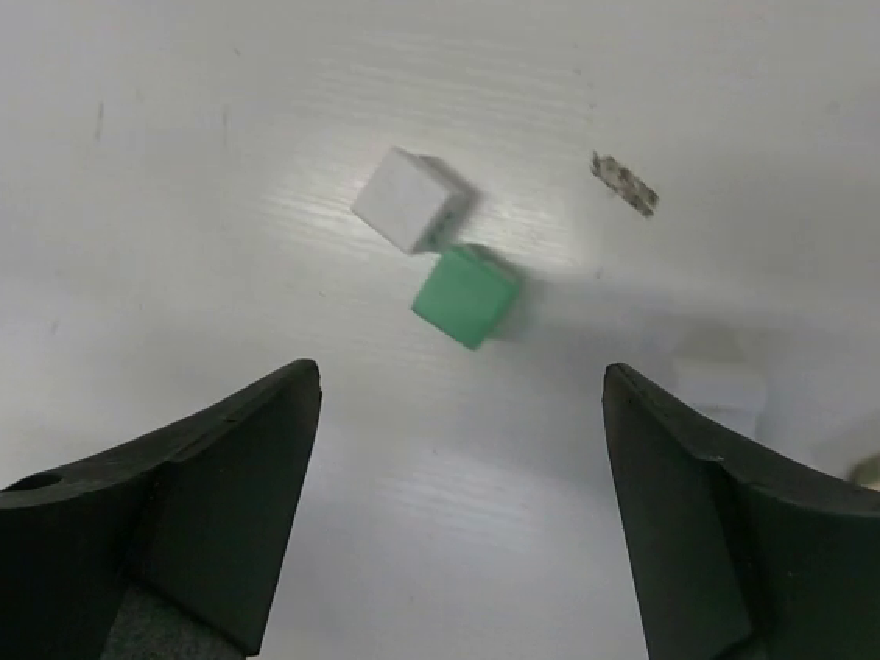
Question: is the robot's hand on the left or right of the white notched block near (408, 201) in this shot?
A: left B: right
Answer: B

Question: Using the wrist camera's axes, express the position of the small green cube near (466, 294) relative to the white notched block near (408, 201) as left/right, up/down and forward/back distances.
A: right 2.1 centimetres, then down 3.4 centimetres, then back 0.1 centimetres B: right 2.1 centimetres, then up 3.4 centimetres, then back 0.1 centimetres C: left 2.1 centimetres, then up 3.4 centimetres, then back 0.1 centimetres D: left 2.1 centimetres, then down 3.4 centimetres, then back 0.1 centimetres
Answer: A

